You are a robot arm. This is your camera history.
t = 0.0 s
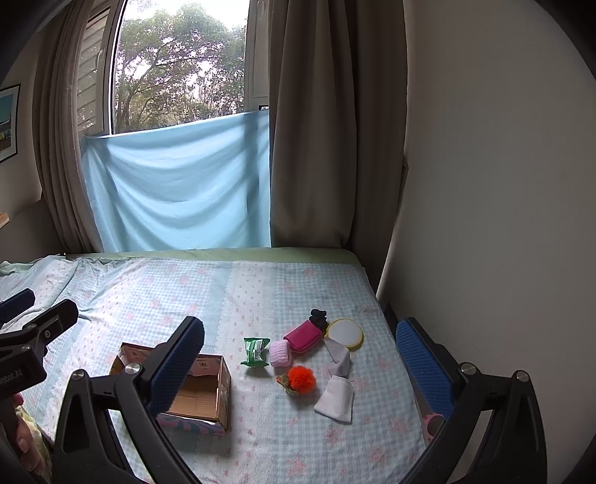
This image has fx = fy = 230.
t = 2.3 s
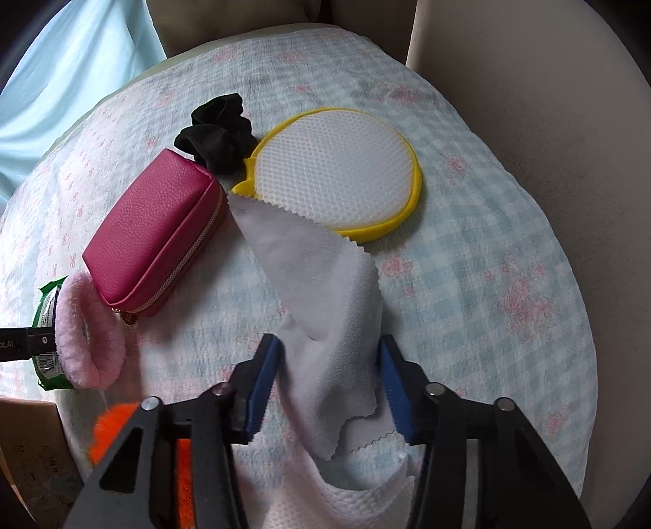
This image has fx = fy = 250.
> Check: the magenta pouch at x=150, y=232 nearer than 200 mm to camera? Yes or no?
Yes
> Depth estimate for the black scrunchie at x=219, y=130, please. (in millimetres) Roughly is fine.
131
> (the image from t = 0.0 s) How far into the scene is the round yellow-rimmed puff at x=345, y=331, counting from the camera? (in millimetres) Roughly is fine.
647
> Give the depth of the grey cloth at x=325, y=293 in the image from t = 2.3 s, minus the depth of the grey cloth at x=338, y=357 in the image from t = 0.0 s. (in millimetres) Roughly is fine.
-466
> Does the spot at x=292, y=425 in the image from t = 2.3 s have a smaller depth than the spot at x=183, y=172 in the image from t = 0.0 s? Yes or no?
Yes
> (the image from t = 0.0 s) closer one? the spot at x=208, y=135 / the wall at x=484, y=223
wall at x=484, y=223
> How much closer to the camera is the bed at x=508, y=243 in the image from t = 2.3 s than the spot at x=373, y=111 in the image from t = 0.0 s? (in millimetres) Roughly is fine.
606
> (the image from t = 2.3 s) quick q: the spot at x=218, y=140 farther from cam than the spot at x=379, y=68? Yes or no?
No
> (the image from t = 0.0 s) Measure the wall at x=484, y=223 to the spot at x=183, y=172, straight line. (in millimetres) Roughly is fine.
1285
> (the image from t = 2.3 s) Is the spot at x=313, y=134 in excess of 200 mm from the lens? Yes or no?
No
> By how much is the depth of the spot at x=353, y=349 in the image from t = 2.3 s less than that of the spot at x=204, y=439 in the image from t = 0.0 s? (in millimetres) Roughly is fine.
267
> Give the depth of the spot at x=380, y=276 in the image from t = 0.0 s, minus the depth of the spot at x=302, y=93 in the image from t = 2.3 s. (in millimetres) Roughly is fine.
916
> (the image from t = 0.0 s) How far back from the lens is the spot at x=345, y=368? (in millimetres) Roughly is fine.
546
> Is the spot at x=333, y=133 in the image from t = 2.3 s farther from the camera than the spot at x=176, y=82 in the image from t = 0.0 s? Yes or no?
No
